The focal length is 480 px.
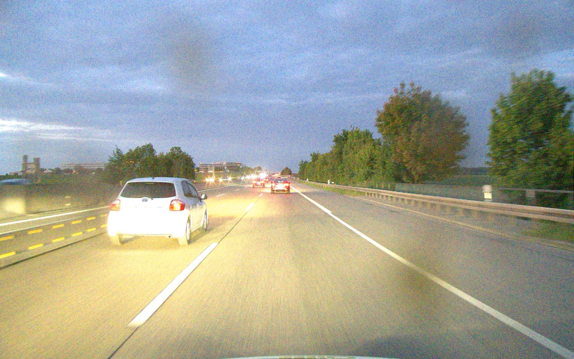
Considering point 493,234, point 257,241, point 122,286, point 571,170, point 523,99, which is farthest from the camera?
point 523,99

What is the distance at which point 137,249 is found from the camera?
34.3ft

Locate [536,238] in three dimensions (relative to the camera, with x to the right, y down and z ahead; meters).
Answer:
(5.91, 1.42, 11.67)

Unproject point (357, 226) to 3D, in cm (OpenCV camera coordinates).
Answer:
(210, 153, 1550)

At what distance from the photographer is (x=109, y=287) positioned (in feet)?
22.4

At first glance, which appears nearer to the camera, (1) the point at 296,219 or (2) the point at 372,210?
(1) the point at 296,219

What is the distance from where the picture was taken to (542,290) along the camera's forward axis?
262 inches

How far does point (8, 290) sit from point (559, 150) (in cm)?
3233

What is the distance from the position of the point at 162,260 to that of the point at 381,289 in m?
4.27

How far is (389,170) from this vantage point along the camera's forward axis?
1740 inches

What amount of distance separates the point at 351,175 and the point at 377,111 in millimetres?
17857

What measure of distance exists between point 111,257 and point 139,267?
4.35 ft

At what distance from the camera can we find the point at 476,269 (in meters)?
8.15

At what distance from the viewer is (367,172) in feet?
183

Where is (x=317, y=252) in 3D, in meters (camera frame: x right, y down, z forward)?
(0.55, 1.51, 10.12)

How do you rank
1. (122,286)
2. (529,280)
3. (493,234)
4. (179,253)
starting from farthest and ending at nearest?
(493,234) > (179,253) > (529,280) > (122,286)

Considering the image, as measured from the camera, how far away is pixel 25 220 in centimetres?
1690

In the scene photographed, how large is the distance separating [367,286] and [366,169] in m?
50.0

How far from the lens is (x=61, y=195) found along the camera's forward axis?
21.6 m

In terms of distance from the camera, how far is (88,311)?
5.52 m

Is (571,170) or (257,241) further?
(571,170)

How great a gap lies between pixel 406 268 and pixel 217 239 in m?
5.44

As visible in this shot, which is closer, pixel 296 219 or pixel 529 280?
pixel 529 280
